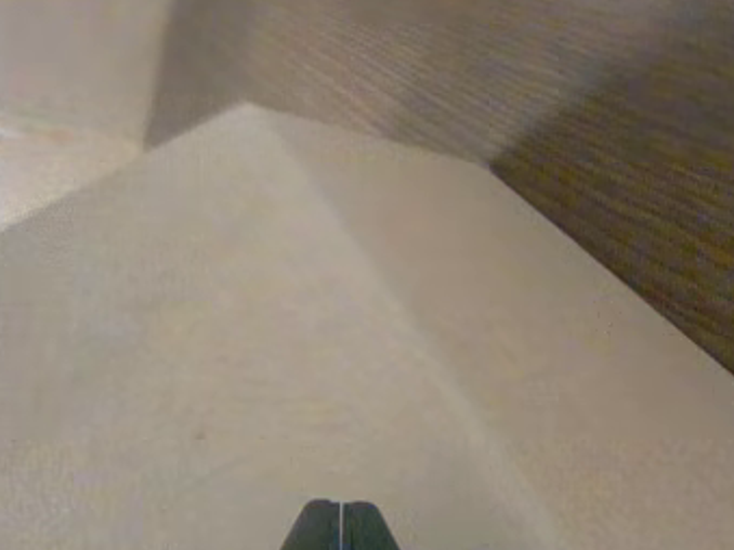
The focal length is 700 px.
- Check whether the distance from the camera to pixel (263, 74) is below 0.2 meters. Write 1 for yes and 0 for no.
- 0
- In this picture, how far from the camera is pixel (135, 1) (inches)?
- 31.3 inches
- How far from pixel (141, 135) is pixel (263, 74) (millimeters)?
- 400 millimeters
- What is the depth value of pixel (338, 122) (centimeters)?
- 38.9 centimeters
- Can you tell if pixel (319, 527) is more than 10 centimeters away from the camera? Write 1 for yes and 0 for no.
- 0
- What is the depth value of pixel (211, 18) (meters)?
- 0.633 meters
